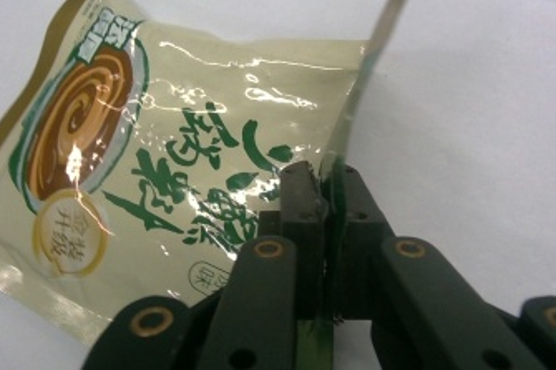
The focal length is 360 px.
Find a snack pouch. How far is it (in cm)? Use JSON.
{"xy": [166, 116], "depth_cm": 12.3}
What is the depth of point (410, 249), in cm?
7.1
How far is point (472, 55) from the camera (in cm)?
13.0
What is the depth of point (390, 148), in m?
0.12
